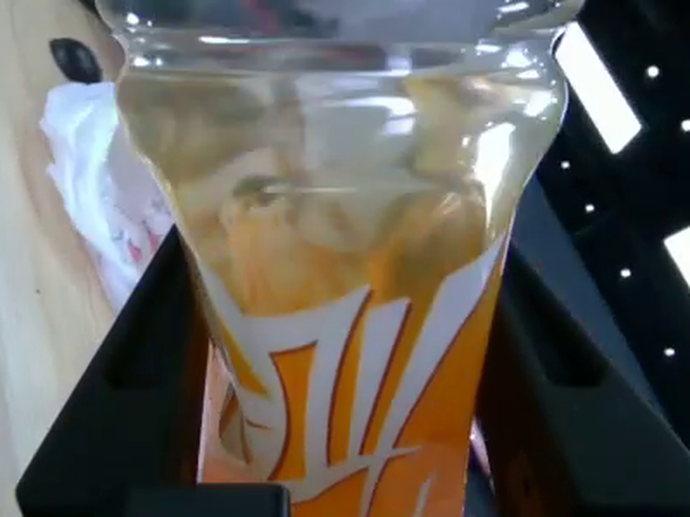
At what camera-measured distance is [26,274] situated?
385 millimetres

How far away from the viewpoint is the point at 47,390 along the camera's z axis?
1.174 feet

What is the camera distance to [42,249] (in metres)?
0.415

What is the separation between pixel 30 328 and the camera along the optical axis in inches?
14.51

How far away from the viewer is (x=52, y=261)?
1.386 ft

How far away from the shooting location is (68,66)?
0.631 metres

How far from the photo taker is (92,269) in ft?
1.574

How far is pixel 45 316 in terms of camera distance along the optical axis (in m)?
0.390

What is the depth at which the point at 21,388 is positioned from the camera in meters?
0.338
